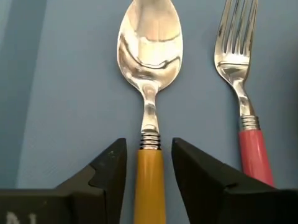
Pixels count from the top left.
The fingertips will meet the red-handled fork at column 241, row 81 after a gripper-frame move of 7 cm to the right, 3 cm up and 4 cm forward.
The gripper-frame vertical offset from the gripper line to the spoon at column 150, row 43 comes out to 5 cm up.
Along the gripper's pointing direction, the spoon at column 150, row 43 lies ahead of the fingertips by 4 cm.
